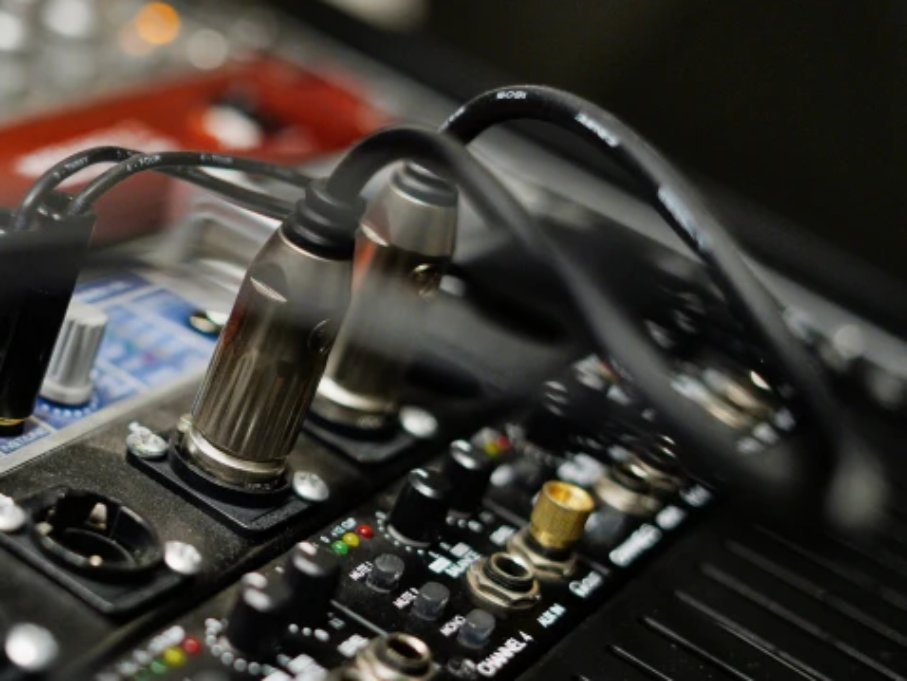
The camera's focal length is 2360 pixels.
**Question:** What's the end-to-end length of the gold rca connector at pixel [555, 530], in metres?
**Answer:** 0.021 m

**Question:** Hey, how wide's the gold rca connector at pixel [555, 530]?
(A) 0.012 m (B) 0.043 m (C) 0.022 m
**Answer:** (A) 0.012 m

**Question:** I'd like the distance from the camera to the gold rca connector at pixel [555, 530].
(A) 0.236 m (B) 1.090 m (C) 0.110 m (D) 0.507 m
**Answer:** (D) 0.507 m

